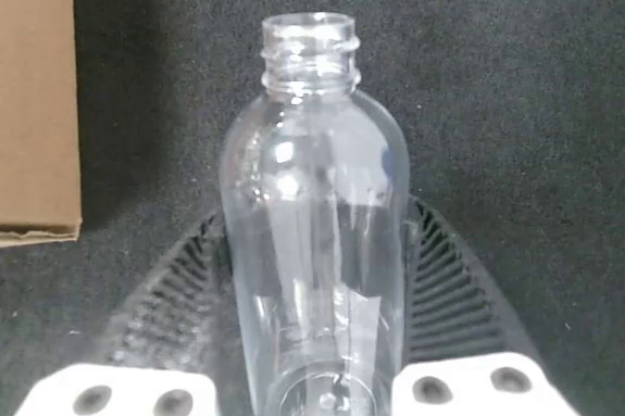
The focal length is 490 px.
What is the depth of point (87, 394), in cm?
7.5
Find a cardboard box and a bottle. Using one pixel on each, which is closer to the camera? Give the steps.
Cardboard box: at (39, 159), depth ≈ 14.0 cm
Bottle: at (315, 167), depth ≈ 11.0 cm
Comparison: 11.0 < 14.0
Closer to the camera: bottle
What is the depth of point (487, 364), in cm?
8.0
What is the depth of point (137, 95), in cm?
16.9
